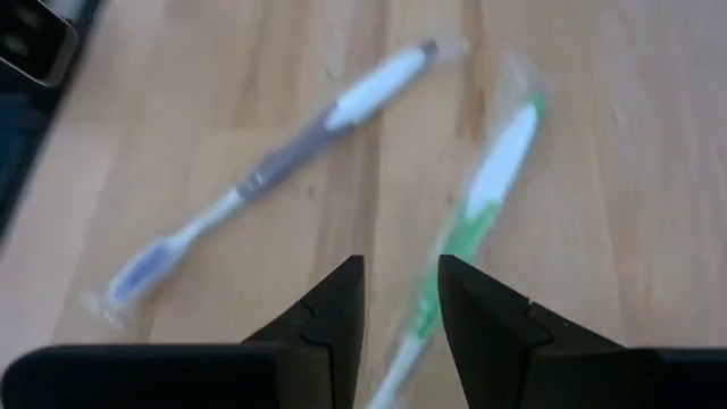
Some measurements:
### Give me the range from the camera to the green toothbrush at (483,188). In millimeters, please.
Around 153 mm

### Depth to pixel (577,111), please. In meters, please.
Around 0.166 m

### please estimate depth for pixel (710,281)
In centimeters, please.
Around 13.5 cm

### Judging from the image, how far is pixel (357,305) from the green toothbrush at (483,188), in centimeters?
Around 9.2 cm

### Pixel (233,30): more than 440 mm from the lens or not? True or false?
False

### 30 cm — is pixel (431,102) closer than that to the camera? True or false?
True

